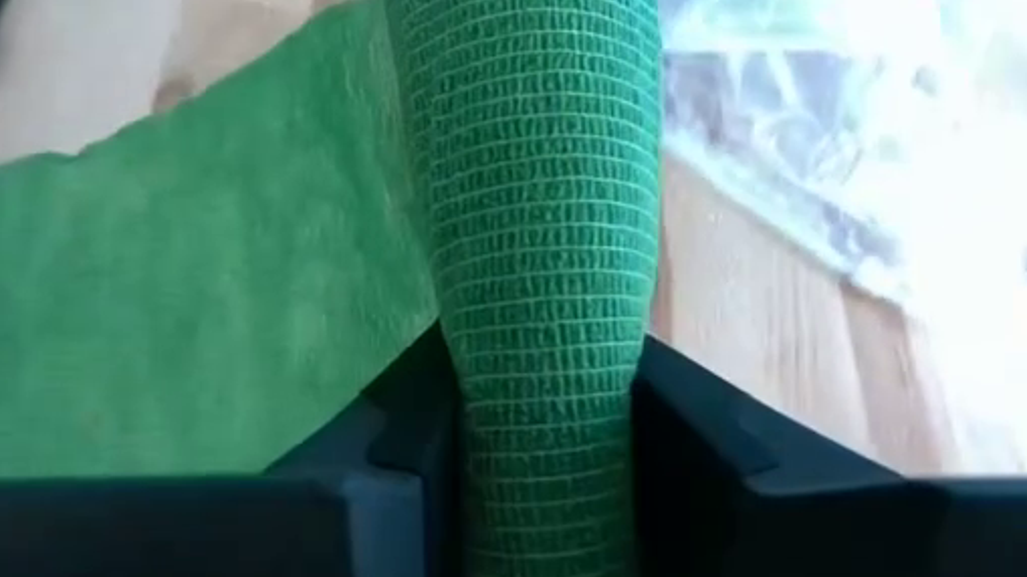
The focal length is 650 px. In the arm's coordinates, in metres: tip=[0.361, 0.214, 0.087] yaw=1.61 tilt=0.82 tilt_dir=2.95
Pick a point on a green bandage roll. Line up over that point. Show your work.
Green bandage roll: at (529, 166)
Where the gripper would land: (538, 339)
Gap right in the image ≈ -0.013 m
Gap up in the image ≈ 0.011 m
Image right, in the arm's axes = (cos(yaw), sin(yaw)) = (cos(1.61), sin(1.61)) = (-0.039, 0.999)
Image up, in the arm's axes = (-sin(yaw), cos(yaw)) = (-0.999, -0.039)
Move = gap right * image right + gap up * image up = -0.013 * (-0.039, 0.999) + 0.011 * (-0.999, -0.039) = (-0.010, -0.013) m
New position = tip + move = (0.361, 0.214) + (-0.010, -0.013) = (0.351, 0.201) m
Distance to move = sqrt((-0.010)^2 + (-0.013)^2) = 0.016 m
Lined up before moving (within 0.02 m)? 0.016 < 0.02, so yes
